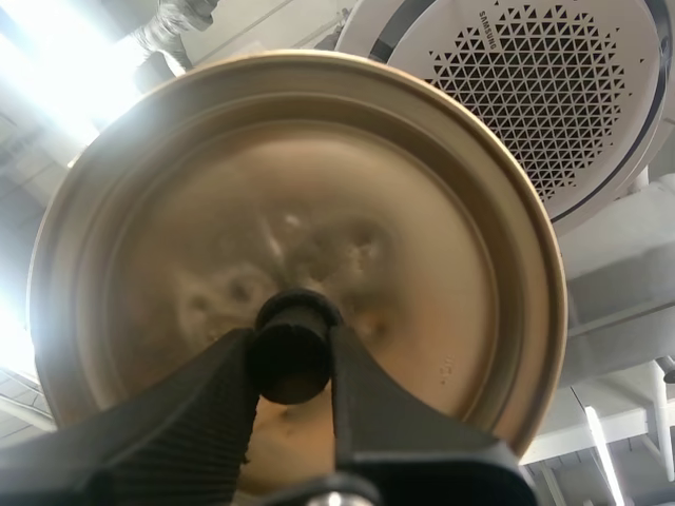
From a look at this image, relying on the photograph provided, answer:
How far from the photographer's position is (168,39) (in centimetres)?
195.0

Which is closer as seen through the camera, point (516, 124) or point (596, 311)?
point (516, 124)

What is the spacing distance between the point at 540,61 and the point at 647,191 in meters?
1.154

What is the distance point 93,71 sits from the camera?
2053 millimetres

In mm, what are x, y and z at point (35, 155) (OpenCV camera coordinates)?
(-2043, -636, 2677)

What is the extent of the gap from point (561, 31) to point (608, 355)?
1624 millimetres

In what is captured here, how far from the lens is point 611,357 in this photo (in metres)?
2.079

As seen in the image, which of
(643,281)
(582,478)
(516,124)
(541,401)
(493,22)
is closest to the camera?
(541,401)

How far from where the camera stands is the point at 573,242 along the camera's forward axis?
2.014 m

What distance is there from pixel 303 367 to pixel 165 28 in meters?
2.219

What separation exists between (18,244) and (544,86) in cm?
356.8

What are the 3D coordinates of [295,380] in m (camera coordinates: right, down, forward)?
(-0.014, 0.038, 0.120)

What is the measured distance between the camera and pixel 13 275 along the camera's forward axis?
3.132m

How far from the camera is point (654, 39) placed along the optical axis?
4.262ft

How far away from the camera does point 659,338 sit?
6.587 ft

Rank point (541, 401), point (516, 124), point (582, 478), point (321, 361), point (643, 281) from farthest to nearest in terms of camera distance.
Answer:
point (582, 478)
point (643, 281)
point (516, 124)
point (541, 401)
point (321, 361)

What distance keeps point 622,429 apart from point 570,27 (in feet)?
10.454

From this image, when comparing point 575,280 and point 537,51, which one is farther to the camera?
point 575,280

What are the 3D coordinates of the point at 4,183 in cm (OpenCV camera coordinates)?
(-230.5, -45.9, 275.1)

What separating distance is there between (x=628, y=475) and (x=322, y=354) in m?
4.553

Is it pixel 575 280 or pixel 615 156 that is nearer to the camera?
pixel 615 156

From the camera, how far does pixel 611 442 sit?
11.175 ft

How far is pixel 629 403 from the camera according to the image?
121.33 inches
